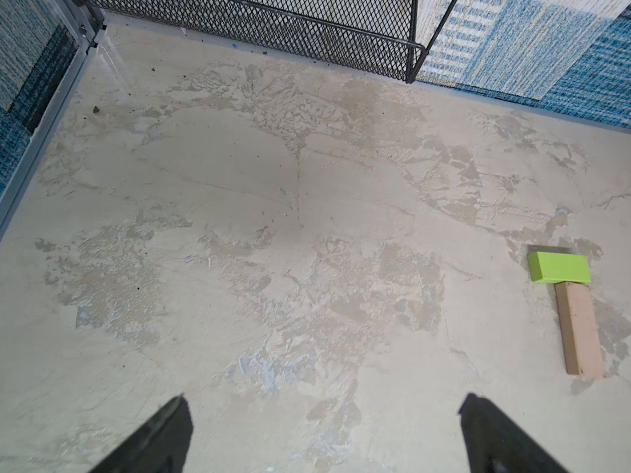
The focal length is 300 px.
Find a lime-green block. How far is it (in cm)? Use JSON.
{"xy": [553, 268], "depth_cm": 32.6}
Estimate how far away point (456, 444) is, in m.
0.268
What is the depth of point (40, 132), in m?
0.305
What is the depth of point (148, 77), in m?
0.342
